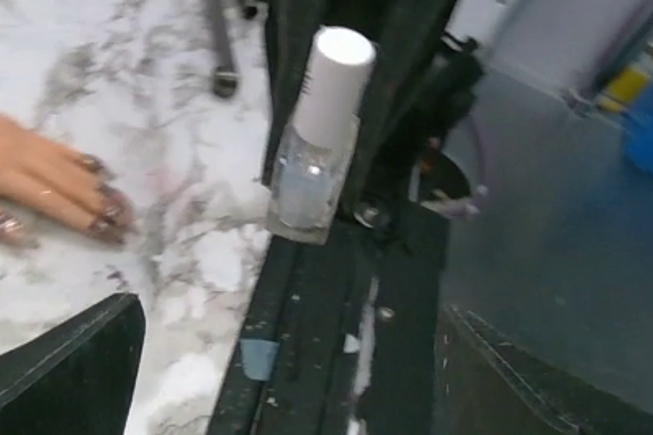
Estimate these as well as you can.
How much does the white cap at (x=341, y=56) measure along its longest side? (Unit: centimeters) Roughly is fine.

3 centimetres

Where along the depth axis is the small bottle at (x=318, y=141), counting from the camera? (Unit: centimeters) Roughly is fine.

18 centimetres

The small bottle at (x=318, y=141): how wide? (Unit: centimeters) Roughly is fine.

2 centimetres

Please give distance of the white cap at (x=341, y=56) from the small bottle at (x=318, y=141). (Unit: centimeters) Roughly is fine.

3 centimetres

